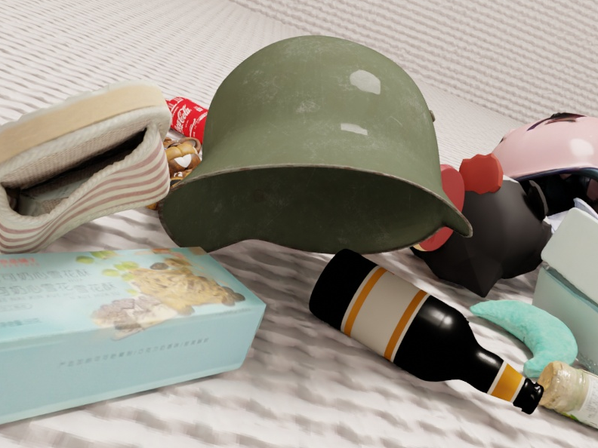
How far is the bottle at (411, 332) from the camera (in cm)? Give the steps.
Endpoints: (320, 276), (538, 402)
Actual size ≈ 19.1 cm
Size in the image = √((538 − 320)² + (402 − 276)²) = 252 px
Focal length ≈ 690 px
Distance from the camera = focal length × actual size ÷ size in the image = 690 × 19.1 ÷ 252 = 52.3 cm
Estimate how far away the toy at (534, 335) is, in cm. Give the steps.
Endpoints: (477, 303), (538, 376)
Actual size ≈ 9.1 cm
Size in the image = √((538 − 477)² + (376 − 303)²) = 95 px
Distance from the camera = focal length × actual size ÷ size in the image = 690 × 9.1 ÷ 95 = 66.1 cm
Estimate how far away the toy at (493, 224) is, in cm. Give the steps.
Endpoints: (493, 154), (446, 281)
Actual size ≈ 15.1 cm
Size in the image = √((493 − 446)² + (281 − 154)²) = 135 px
Distance from the camera = focal length × actual size ÷ size in the image = 690 × 15.1 ÷ 135 = 77.2 cm
